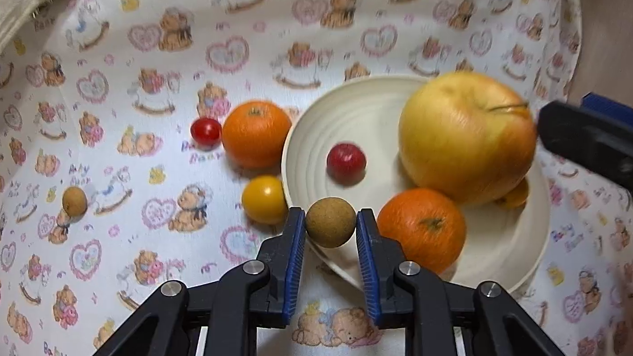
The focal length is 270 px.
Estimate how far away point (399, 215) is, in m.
0.129
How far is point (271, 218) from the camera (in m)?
0.151
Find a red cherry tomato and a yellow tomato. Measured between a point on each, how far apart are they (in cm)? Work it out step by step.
Red cherry tomato: pixel (345, 163), depth ~ 17.5 cm
Yellow tomato: pixel (263, 198), depth ~ 14.9 cm
Offset across the image ~ 5.1 cm
Depth offset = 17.5 - 14.9 = 2.6 cm
Distance = sqrt(offset across the image**2 + depth offset**2) = sqrt(5.1**2 + 2.6**2) = 5.7 cm
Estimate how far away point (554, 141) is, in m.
0.071
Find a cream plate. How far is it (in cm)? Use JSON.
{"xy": [499, 248], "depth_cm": 14.6}
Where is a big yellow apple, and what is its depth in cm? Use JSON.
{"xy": [467, 137], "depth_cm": 12.1}
